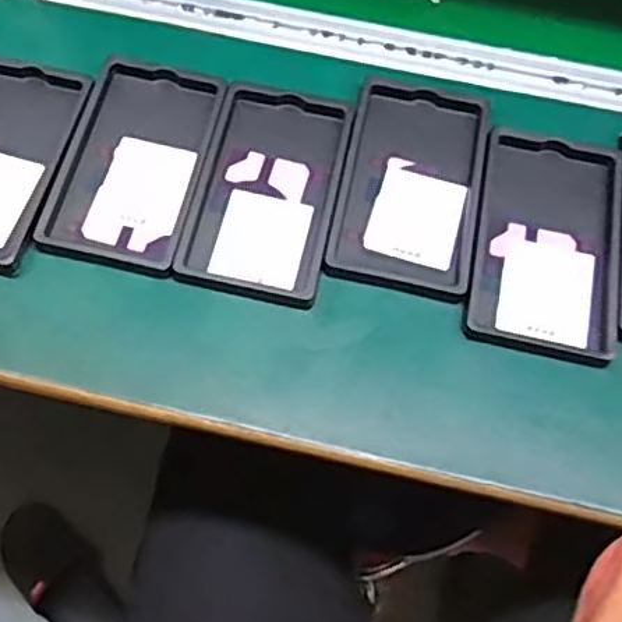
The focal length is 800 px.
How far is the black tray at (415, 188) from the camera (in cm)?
55.0
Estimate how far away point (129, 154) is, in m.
0.55
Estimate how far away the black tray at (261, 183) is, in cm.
54.5
